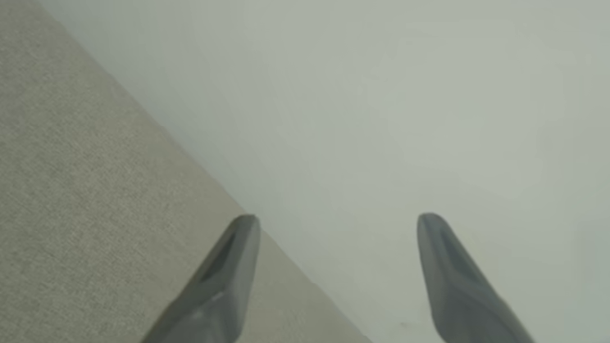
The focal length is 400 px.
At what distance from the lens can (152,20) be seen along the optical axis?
1.772 ft

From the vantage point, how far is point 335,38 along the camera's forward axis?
560 millimetres

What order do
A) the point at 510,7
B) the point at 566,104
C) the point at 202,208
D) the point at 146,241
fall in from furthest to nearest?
1. the point at 566,104
2. the point at 510,7
3. the point at 202,208
4. the point at 146,241

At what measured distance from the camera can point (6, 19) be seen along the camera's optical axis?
32.1 centimetres

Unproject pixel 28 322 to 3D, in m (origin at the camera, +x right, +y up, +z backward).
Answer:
(-0.135, -0.074, -0.203)

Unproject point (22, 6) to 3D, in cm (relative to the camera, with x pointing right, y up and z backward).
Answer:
(-22.6, 13.2, -35.0)

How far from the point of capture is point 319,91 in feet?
1.952

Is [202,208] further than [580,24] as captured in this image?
No

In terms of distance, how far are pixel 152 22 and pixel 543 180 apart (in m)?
0.680

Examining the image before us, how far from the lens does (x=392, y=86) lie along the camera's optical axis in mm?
597

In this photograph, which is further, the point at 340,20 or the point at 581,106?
the point at 581,106

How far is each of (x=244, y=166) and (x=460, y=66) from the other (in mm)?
363

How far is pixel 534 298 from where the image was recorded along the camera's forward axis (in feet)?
2.777

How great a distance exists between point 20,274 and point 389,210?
57.8 centimetres

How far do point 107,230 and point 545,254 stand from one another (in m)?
0.824

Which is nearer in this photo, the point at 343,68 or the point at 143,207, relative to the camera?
the point at 143,207

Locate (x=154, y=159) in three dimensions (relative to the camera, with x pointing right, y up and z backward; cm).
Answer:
(-13.6, 1.1, -38.4)

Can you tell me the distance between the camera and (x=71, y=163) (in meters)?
0.290

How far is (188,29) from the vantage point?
1.795ft

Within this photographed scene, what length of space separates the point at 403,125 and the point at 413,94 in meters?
0.052

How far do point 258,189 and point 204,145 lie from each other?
110mm

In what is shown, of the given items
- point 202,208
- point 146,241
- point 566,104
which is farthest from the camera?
point 566,104

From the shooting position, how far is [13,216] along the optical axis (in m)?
0.230
